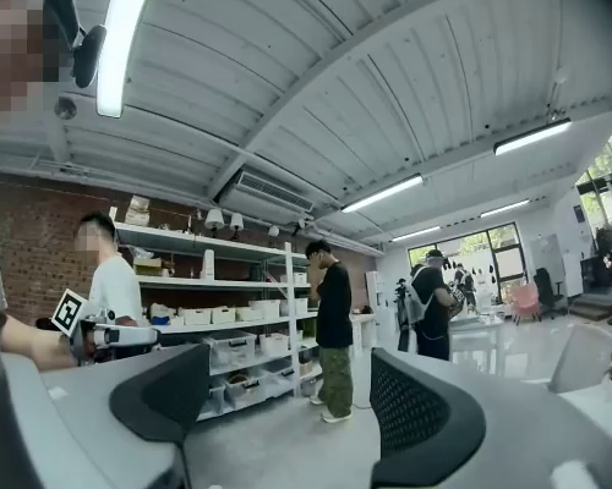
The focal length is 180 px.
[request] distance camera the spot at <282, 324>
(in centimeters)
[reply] I'd estimate 277.5 centimeters.
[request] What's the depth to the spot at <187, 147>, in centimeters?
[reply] 171.4 centimeters, roughly.
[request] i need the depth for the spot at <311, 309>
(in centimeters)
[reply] The depth is 274.1 centimeters.
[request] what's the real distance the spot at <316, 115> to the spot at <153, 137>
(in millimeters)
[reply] It's about 1706 millimeters.
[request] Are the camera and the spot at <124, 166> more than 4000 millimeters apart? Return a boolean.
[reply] False
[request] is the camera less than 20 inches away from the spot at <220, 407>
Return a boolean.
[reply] False
